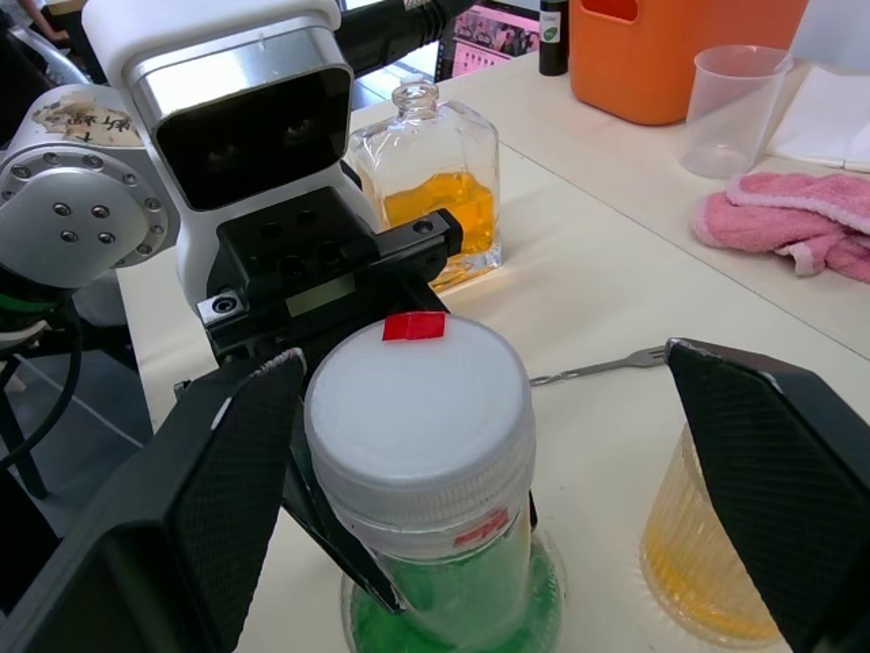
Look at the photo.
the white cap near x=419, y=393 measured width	4cm
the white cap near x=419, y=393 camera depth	9cm
